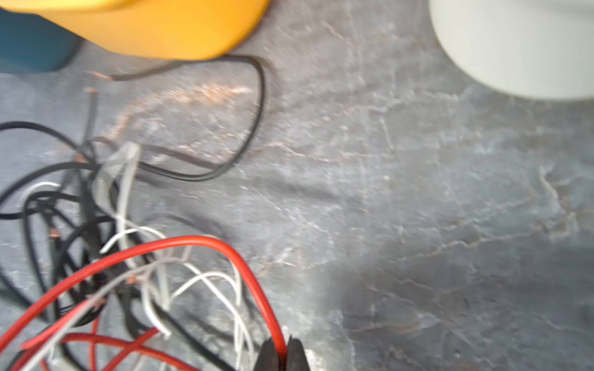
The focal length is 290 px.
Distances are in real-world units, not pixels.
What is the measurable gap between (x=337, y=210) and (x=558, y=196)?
0.07m

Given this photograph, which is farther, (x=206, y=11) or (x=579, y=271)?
(x=206, y=11)

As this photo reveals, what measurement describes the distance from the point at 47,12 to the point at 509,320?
218 mm

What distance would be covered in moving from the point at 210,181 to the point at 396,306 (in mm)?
104

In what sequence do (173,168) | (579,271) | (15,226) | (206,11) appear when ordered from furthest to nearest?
1. (15,226)
2. (173,168)
3. (206,11)
4. (579,271)

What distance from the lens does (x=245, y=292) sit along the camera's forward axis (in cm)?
13.5

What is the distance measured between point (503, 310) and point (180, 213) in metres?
0.15

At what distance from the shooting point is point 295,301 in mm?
126

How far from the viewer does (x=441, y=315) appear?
0.349 feet

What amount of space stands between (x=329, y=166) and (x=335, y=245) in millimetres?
33

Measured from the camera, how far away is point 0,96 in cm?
26.1

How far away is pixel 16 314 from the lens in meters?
0.20

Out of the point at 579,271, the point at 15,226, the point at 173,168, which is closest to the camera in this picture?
the point at 579,271

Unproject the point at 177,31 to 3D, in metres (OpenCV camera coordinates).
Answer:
(-0.055, -0.066, 0.130)

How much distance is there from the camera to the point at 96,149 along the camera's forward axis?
0.19 meters

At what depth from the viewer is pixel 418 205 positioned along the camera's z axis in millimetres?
115

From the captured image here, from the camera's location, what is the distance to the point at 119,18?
0.12m

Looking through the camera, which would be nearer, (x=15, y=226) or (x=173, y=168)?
(x=173, y=168)

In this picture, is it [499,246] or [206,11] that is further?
[206,11]

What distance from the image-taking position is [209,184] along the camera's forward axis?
0.501 feet

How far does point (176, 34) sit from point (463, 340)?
164 mm

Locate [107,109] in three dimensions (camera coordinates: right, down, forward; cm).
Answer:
(-13.3, -5.0, 19.5)

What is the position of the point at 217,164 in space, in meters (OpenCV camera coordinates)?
(-0.043, -0.011, 0.153)
